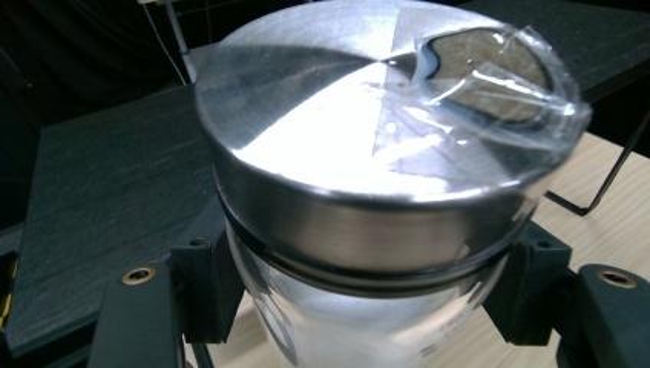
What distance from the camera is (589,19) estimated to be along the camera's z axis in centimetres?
33.8

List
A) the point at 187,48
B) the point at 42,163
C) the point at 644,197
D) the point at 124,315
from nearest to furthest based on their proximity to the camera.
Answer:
the point at 124,315, the point at 42,163, the point at 644,197, the point at 187,48

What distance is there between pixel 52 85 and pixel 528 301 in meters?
2.278

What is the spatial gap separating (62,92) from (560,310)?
2.307m

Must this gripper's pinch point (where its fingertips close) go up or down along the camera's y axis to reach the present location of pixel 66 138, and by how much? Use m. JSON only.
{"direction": "up", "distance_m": 0.039}

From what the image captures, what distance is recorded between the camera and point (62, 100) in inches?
69.61

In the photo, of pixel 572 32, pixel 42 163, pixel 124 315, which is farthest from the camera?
pixel 572 32

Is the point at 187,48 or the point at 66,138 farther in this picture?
the point at 187,48

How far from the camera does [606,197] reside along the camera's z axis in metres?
0.443

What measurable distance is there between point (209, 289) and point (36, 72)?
2182mm

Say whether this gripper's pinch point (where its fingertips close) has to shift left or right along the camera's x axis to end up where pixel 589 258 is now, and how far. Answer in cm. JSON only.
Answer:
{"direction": "right", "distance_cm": 29.0}

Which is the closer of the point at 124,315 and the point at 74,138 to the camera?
the point at 124,315

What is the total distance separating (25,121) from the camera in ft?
3.954

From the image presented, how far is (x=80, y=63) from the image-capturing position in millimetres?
1739

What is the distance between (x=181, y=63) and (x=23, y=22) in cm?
68.5

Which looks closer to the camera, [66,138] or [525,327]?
[525,327]

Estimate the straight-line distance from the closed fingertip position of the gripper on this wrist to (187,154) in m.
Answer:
0.136

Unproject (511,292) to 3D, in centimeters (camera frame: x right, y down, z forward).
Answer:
(4.3, 2.5, 7.7)

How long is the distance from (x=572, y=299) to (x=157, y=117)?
25.9 centimetres

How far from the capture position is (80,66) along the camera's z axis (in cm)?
174.8

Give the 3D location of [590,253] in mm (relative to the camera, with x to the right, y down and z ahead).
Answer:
(305, 80, 379)

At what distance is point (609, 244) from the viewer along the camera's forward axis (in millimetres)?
386

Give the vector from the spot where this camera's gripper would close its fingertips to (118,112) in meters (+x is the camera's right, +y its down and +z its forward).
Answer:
(-0.168, -0.063, 0.141)

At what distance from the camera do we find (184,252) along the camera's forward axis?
0.233ft

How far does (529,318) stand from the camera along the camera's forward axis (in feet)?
0.246

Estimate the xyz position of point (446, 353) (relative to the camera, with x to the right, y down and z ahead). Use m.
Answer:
(0.115, 0.161, 0.314)
